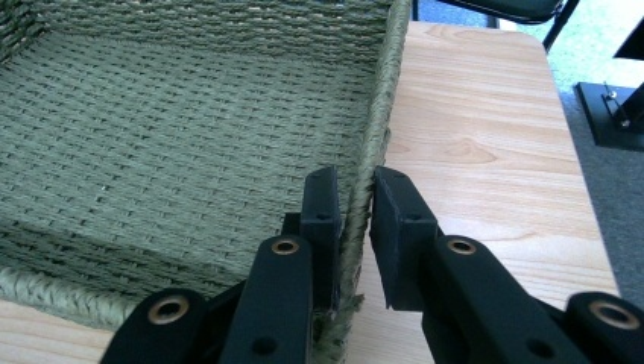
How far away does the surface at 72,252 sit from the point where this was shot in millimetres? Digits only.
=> 209
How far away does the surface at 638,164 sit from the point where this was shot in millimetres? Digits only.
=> 1077
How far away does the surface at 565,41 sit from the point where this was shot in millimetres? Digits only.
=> 1478
